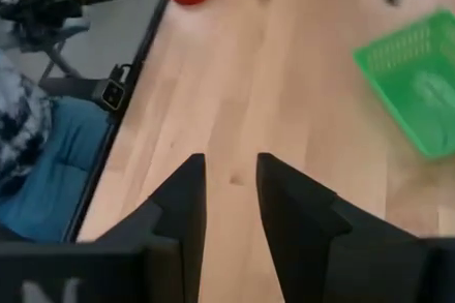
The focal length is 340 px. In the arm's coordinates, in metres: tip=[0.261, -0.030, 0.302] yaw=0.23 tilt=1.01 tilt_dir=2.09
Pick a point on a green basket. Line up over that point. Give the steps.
Green basket: at (453, 90)
Going straight down, the gripper lands at: (336, 287)
Error right in the picture ≈ 0.172 m
Error up in the picture ≈ 0.195 m
Picture right, in the arm's axes = (cos(yaw), sin(yaw)) = (cos(0.23), sin(0.23)) = (0.974, 0.228)
Picture up, in the arm's axes = (-sin(yaw), cos(yaw)) = (-0.228, 0.974)
Move = error right × picture right + error up × picture up = 0.172 × (0.974, 0.228) + 0.195 × (-0.228, 0.974) = (0.123, 0.229) m
Goal = tip + move = (0.261, -0.030) + (0.123, 0.229) = (0.384, 0.199) m
Distance to move = √(0.123² + 0.229²) = 0.260 m
Lined up already (within 0.02 m)? 0.260 ≥ 0.02, so no
